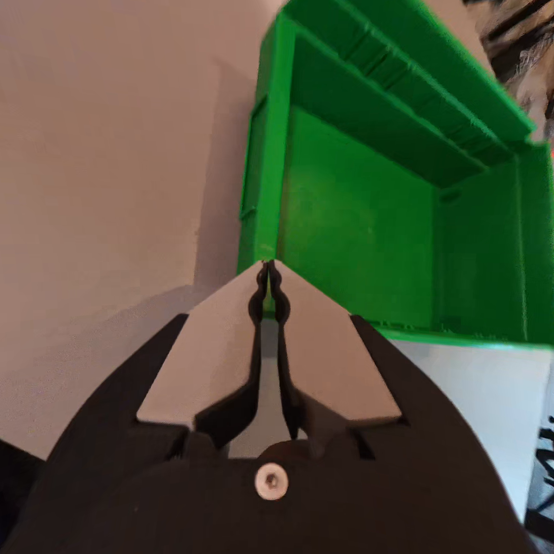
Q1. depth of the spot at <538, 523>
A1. approx. 1051 mm

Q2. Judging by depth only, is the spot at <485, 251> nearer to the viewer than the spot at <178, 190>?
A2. no

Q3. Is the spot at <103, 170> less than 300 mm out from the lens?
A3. yes

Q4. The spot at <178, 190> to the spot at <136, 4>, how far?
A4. approx. 127 mm

